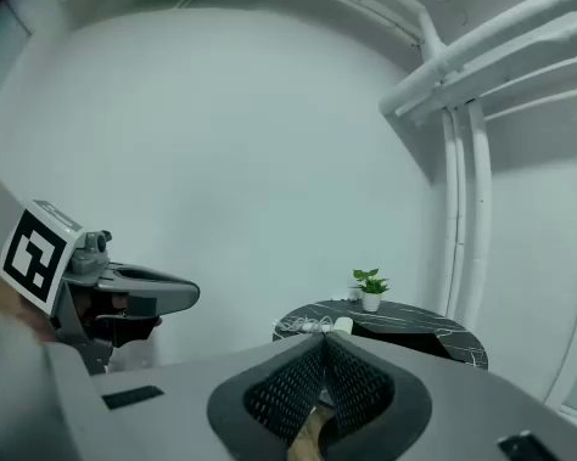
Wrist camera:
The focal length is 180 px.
Is the table at pixel 426,325 in excess of 30 cm from the lens? yep
Tell me the distance between pixel 457,248 and pixel 412,302. [cm] 53.0
Guess how far pixel 325,203 is from the lens. [cm] 95.2
